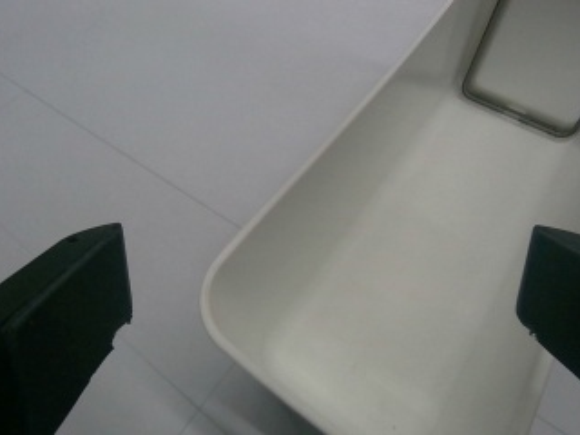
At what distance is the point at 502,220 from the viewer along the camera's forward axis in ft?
0.767

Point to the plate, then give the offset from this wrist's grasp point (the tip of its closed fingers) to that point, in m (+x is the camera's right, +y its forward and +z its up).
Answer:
[544, 62], offset (0.153, 0.135, 0.104)

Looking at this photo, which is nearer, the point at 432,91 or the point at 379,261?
the point at 379,261

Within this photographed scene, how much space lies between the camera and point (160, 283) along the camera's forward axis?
0.769 feet

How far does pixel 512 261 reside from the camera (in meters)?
0.221

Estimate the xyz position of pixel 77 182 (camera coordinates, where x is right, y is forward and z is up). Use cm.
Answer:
(-15.4, 28.3, 2.6)

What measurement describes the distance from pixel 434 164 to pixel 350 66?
0.121 meters

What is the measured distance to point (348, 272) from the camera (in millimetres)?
224

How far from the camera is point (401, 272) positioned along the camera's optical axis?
222mm

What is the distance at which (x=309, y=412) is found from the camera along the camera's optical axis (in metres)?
0.104

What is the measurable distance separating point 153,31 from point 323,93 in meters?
0.190

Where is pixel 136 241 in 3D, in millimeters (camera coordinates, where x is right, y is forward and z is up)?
(-98, 251, -16)

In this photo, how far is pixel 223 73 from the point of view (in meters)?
0.335

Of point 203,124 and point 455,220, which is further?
point 203,124

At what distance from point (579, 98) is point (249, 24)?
0.898 feet

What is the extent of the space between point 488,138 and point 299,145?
0.128 meters

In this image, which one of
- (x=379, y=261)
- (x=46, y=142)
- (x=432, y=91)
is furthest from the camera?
(x=46, y=142)

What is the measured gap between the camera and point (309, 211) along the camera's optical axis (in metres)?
0.169
